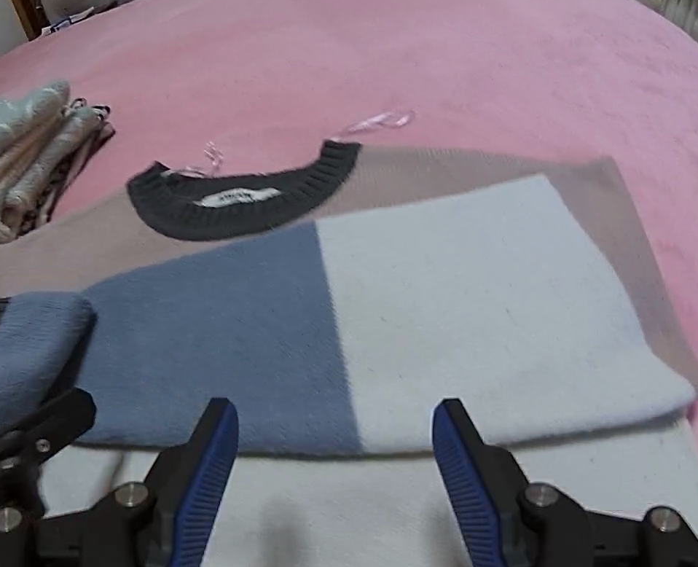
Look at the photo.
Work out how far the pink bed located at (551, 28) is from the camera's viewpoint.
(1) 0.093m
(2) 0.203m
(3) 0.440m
(3)
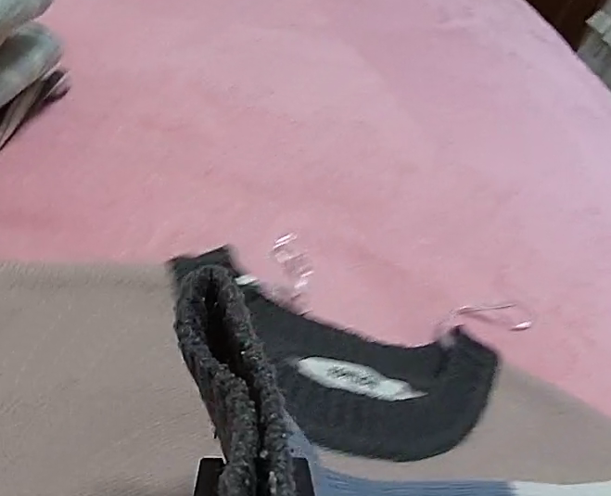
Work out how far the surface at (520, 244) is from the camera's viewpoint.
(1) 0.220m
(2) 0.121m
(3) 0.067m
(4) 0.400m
(4)
